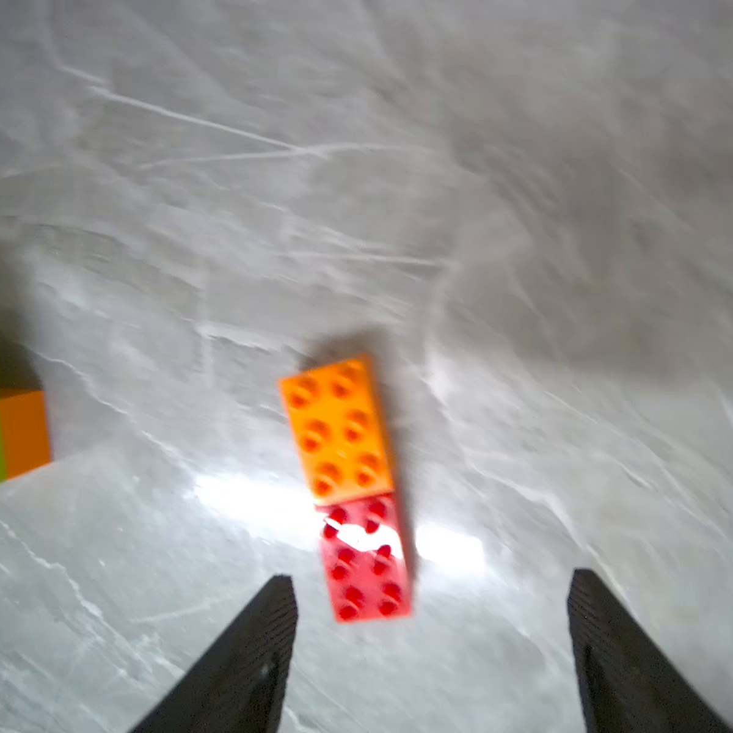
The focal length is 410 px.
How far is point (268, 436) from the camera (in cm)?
17.8
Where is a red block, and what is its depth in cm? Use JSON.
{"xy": [366, 571], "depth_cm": 16.2}
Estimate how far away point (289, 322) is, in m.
0.170
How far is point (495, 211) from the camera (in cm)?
15.8
